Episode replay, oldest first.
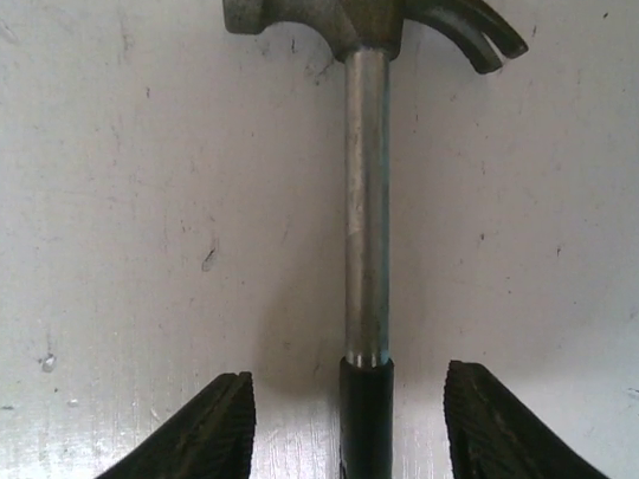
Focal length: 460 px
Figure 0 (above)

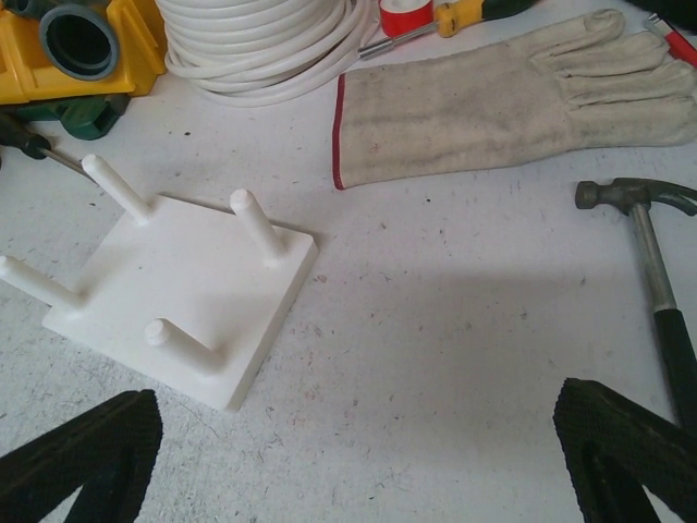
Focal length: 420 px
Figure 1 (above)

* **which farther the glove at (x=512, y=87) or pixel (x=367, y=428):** glove at (x=512, y=87)
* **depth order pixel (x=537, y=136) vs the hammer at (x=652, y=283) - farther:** pixel (x=537, y=136)
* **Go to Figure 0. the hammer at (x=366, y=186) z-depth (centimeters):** 9.9
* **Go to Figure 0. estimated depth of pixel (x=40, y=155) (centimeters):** 9.6
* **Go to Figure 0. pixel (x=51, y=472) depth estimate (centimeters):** 10.1
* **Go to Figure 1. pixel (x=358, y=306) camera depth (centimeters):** 26.2
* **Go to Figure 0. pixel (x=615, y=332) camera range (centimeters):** 12.4
